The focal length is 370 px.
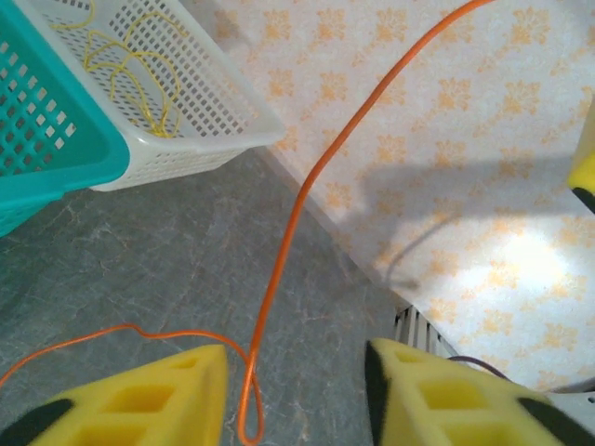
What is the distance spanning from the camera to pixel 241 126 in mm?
480

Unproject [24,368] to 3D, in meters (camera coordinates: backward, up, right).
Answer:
(-0.217, -0.087, -0.161)

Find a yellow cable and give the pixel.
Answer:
[149,84]

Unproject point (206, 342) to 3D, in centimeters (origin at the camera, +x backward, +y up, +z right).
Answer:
(-31.9, -10.4, -7.5)

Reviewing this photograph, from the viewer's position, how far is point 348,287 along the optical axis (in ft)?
1.82

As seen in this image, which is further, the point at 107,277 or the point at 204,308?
the point at 204,308

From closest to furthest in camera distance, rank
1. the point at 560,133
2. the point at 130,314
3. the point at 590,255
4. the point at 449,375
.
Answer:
1. the point at 449,375
2. the point at 130,314
3. the point at 560,133
4. the point at 590,255

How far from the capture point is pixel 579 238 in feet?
1.86

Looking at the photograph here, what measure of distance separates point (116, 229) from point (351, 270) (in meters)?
0.38

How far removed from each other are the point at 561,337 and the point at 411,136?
0.43m

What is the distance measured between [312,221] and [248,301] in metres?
0.26

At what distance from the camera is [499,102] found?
0.54 metres

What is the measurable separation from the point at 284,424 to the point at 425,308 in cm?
44.6

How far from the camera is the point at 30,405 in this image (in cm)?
20.9

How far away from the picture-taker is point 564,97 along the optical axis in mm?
516

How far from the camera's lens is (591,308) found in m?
0.59

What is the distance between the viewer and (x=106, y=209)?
0.33 metres

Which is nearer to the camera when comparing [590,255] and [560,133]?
[560,133]
